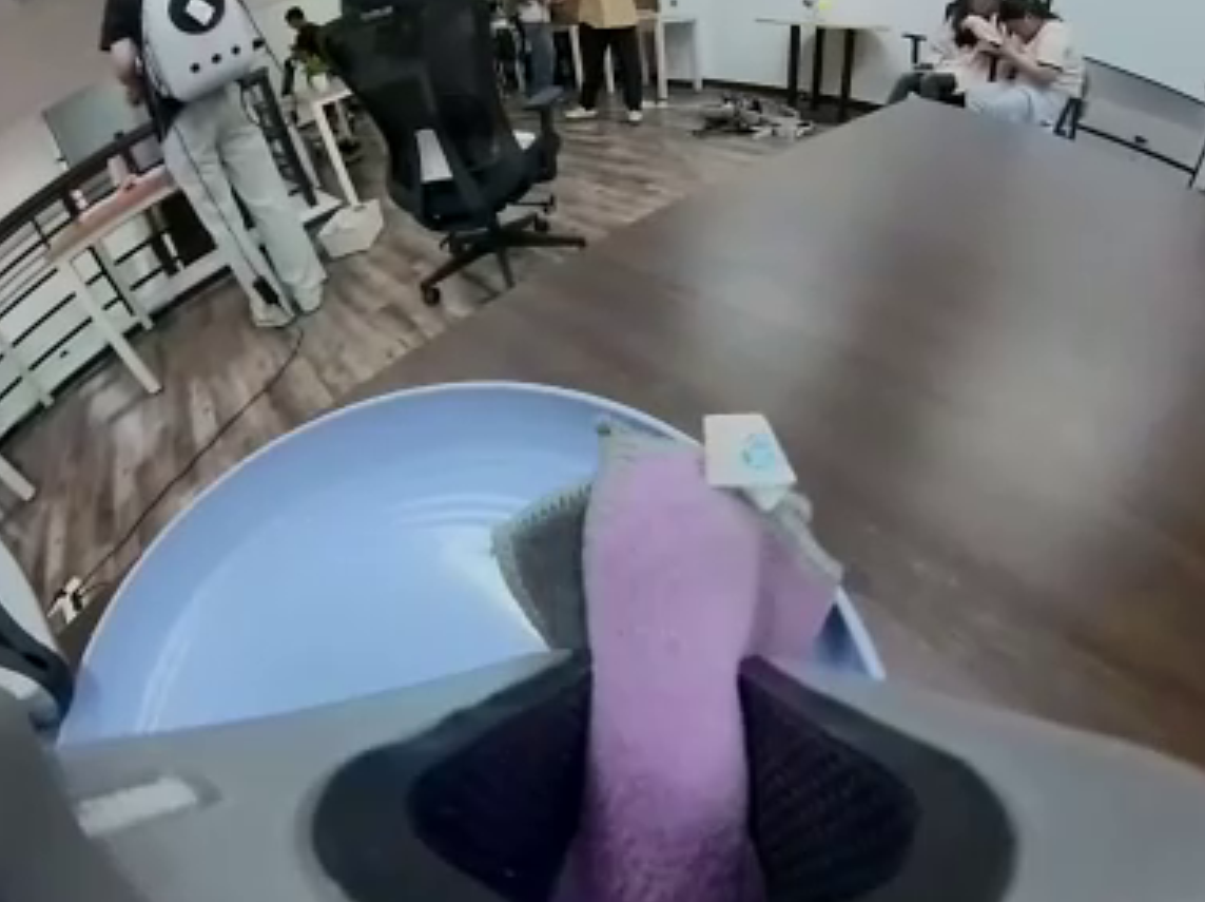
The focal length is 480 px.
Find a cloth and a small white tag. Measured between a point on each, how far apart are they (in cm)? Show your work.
Cloth: at (665, 545), depth ≈ 10.6 cm
Small white tag: at (754, 457), depth ≈ 11.6 cm
Difference in the image plane ≈ 2.9 cm
Depth difference = 11.6 − 10.6 = 1.0 cm
Total distance = √(difference in the image plane² + depth difference²) = √(2.9² + 1.0²) = 3.1 cm
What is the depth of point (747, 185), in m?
0.377
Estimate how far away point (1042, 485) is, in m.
0.157
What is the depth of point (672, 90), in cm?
442.3
